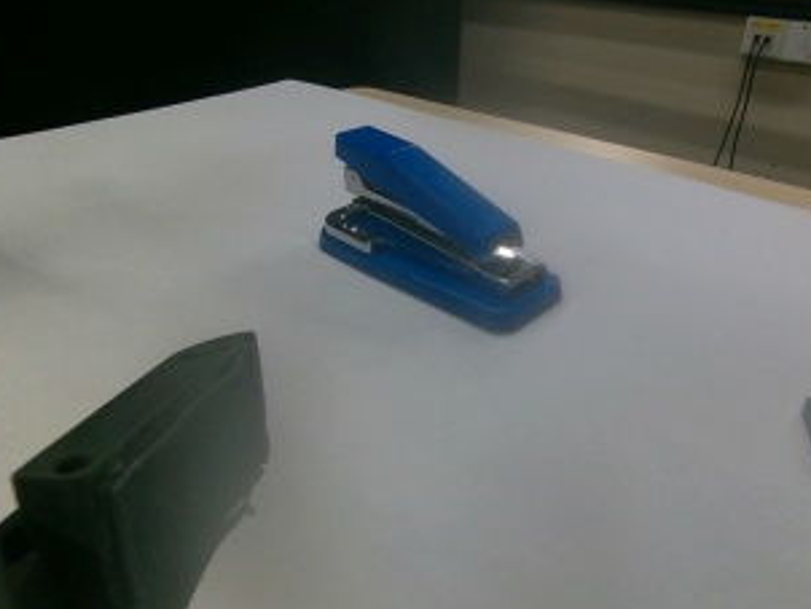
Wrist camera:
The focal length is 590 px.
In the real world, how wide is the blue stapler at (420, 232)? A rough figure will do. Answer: around 2 inches
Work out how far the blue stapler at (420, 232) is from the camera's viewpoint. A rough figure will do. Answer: around 11 inches
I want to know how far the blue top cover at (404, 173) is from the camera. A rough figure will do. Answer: around 11 inches
